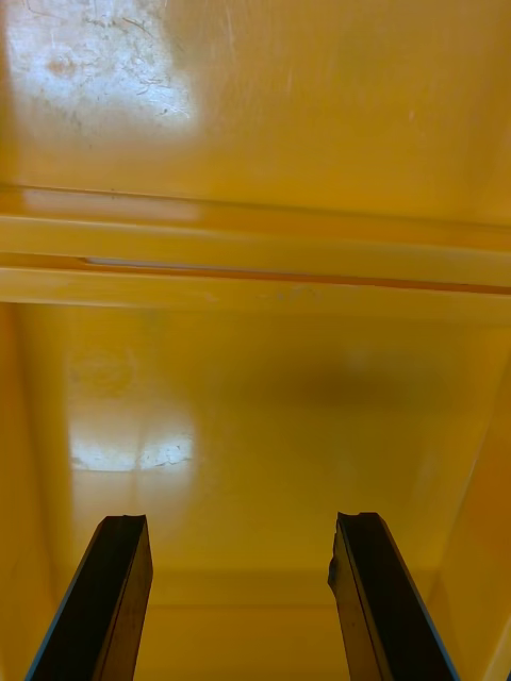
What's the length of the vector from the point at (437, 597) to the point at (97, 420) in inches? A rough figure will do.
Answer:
12
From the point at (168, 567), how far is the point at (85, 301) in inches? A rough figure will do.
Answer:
9
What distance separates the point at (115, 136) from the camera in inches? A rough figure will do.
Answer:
8
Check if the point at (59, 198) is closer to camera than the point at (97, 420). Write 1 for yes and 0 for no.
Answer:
1
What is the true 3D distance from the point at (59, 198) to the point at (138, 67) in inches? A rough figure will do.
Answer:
3
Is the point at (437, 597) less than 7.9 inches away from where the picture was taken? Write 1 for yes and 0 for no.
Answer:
0
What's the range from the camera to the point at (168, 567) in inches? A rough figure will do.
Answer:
12
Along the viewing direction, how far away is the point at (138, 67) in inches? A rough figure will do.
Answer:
8
